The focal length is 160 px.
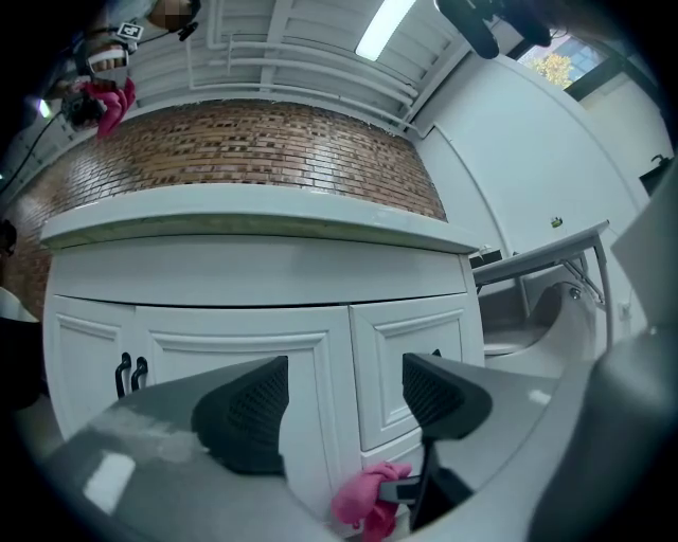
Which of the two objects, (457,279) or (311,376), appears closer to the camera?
(311,376)

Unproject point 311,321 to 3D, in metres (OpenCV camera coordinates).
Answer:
(-0.037, 0.059, 0.188)

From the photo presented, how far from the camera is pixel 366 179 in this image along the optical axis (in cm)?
103.6

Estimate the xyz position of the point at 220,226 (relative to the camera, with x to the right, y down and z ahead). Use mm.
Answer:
(-147, -57, 162)

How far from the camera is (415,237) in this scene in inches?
9.60

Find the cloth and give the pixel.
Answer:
(364, 500)

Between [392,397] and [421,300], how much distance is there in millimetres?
160

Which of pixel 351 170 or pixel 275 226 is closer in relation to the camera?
pixel 275 226

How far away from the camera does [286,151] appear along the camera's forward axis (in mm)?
868

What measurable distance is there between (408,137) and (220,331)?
2483mm

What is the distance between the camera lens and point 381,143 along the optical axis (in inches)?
50.75

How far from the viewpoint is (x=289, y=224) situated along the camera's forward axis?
0.185 m

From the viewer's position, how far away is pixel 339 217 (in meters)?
0.191

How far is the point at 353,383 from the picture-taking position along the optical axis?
18.3cm

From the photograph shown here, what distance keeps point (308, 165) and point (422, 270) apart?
3.255ft

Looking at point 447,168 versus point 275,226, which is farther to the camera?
point 447,168

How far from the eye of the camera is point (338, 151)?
102.7cm

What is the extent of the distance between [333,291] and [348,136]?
1.537 meters
